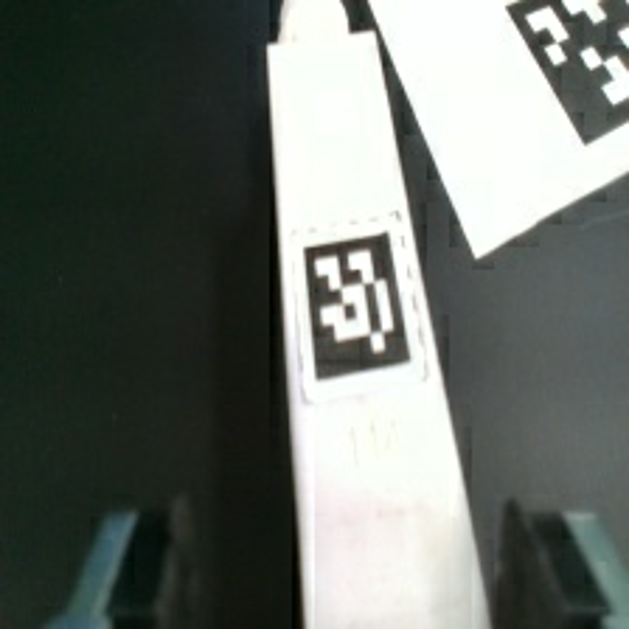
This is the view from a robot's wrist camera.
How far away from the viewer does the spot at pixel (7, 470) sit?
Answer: approximately 11.3 centimeters
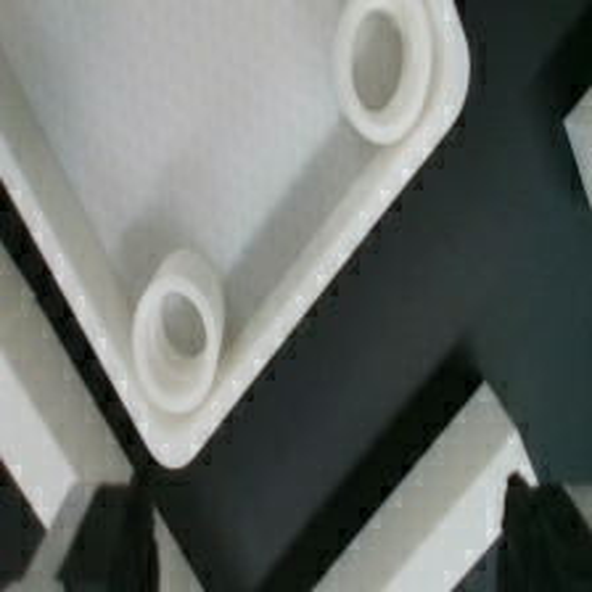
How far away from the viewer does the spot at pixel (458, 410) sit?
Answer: approximately 20.9 centimeters
